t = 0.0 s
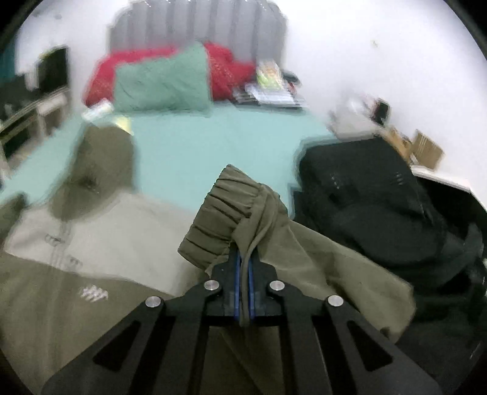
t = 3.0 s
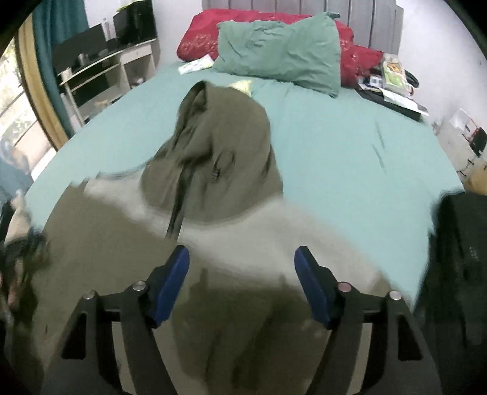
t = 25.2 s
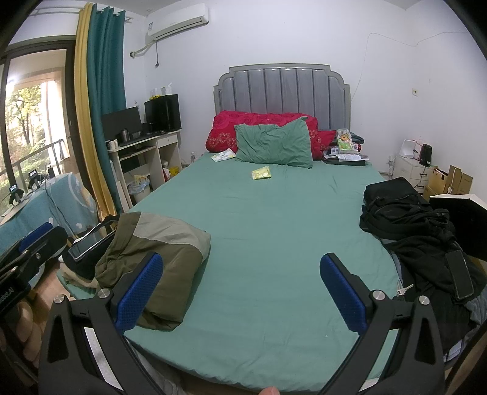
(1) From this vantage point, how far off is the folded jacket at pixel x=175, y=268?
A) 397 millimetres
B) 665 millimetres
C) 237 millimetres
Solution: A)
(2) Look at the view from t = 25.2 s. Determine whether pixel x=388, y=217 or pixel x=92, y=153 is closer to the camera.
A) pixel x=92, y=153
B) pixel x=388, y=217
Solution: B)
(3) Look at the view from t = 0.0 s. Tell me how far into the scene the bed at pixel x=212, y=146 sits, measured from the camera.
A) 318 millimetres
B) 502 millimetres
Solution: B)
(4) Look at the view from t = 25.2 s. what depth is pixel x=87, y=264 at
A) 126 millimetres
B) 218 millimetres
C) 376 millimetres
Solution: C)
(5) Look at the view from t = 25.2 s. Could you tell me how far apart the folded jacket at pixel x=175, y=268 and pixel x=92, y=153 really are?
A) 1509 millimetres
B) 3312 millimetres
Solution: A)
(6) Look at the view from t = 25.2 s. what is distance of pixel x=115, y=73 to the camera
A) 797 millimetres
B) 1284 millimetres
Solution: B)
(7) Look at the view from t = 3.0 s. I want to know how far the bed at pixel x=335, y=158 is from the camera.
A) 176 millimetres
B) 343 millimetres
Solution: B)
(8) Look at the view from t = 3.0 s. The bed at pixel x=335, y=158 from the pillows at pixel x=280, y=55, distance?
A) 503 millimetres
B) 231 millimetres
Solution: A)
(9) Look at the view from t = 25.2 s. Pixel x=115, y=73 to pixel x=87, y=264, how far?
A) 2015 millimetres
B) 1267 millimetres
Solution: A)
